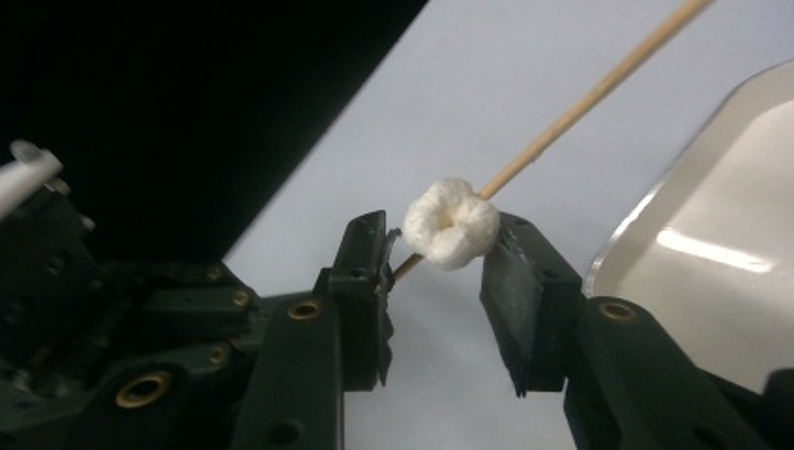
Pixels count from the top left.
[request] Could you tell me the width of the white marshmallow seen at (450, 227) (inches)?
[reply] 0.7 in
